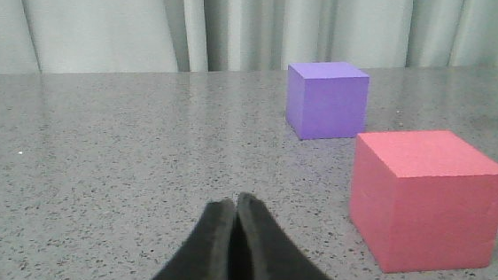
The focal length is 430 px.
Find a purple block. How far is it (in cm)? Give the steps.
Location: (326, 97)
Edges: (287, 100), (366, 100)
Apparent span = 366 - 287 = 79 px
Physical span ~ 7.8 cm
Distance from the camera = focal length * physical span / apparent span = 430 * 7.8 / 79 = 42.5 cm
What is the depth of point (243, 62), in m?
0.67
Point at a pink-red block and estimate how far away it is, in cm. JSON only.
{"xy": [429, 194], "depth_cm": 22.2}
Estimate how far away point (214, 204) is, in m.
0.11
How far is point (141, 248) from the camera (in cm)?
25.6
